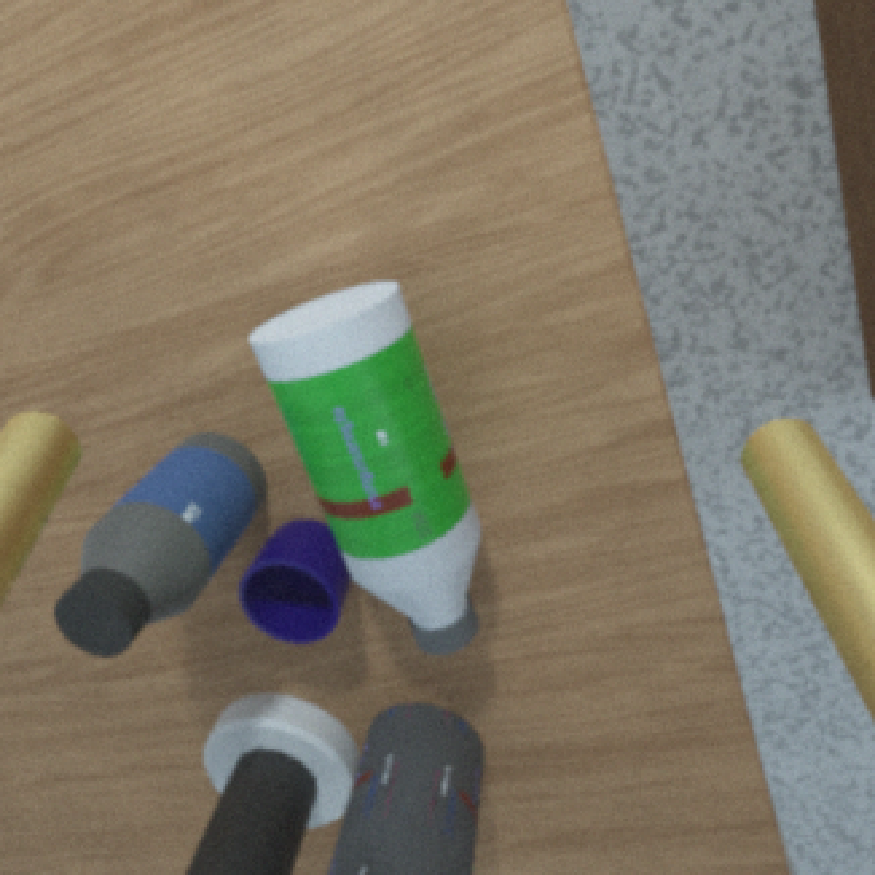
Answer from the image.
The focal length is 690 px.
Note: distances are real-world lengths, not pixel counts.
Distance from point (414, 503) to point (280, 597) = 12 cm
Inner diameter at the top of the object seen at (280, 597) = 4 cm
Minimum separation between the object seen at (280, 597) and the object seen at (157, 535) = 1 cm
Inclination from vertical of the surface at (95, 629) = 90°
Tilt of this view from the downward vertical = 28°
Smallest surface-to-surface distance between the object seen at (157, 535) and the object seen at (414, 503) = 4 cm
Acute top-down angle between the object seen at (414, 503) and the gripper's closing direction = 71°
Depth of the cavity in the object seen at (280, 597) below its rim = 3 cm
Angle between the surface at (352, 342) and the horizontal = 33°
